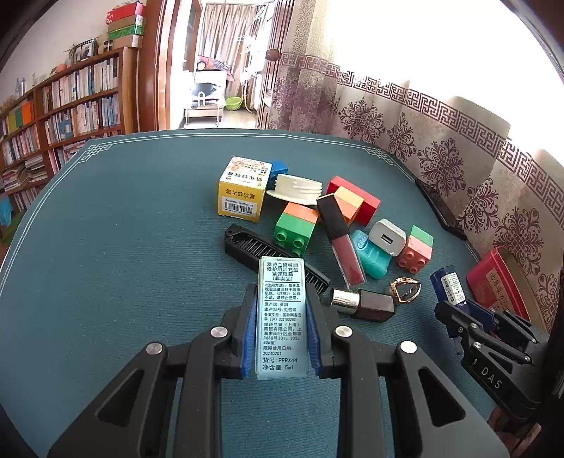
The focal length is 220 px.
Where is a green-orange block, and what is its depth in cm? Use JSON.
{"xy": [292, 233], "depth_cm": 18.2}
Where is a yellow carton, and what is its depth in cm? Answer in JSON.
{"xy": [243, 180], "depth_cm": 19.6}
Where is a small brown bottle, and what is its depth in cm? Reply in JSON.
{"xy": [363, 304], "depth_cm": 15.6}
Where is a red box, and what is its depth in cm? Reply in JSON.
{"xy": [369, 207], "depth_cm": 22.9}
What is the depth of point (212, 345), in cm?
6.8
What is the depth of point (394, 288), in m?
0.172
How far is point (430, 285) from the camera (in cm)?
19.9
